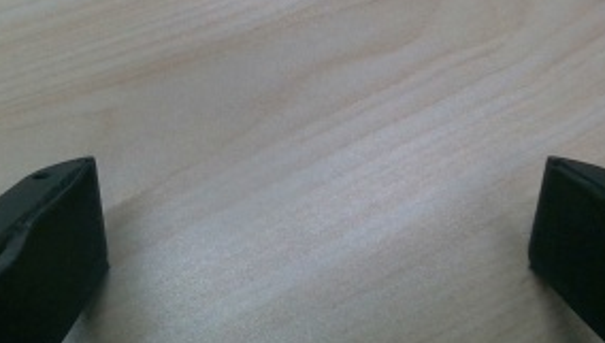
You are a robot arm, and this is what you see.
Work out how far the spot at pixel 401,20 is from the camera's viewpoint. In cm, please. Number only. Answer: 13.0
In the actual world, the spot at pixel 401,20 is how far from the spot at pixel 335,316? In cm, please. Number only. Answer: 8.3
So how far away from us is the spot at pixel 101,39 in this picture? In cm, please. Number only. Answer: 12.2
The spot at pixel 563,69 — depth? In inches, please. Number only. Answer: 5.0
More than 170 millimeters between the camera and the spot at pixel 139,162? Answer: No
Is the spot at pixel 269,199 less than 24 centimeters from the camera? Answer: Yes
